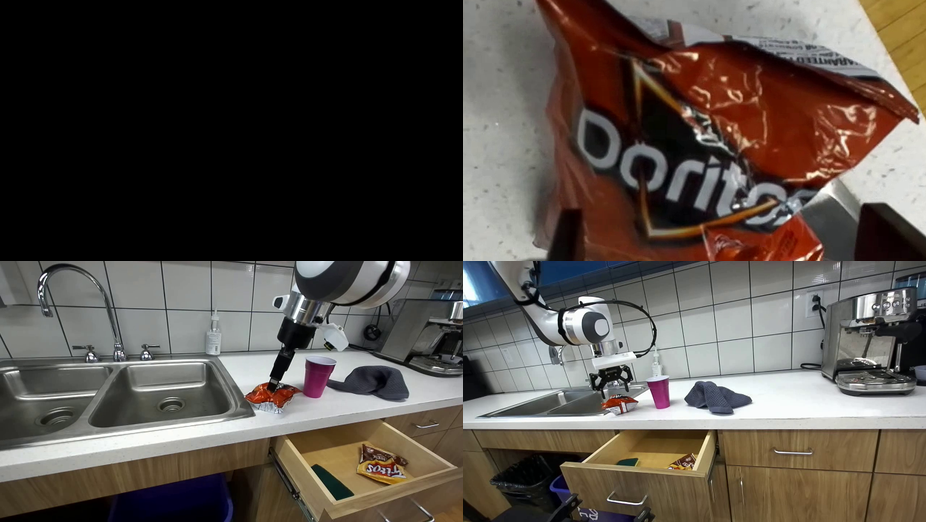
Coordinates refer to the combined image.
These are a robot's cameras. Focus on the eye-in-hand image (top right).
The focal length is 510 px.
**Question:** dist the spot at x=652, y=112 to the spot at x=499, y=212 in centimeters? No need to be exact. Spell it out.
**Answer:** Twelve centimetres.

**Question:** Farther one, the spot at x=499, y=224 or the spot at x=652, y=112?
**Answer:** The spot at x=499, y=224.

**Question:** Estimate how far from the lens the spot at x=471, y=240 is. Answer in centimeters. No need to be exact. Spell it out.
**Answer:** Twenty-six centimetres.

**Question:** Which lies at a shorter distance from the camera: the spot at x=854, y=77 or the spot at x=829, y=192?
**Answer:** The spot at x=854, y=77.

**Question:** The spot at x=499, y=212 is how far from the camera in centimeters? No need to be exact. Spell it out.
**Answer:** Twenty-five centimetres.

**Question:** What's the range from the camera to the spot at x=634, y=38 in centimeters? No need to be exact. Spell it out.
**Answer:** Seventeen centimetres.

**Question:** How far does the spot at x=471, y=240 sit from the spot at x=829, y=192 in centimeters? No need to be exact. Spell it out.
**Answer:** Nineteen centimetres.

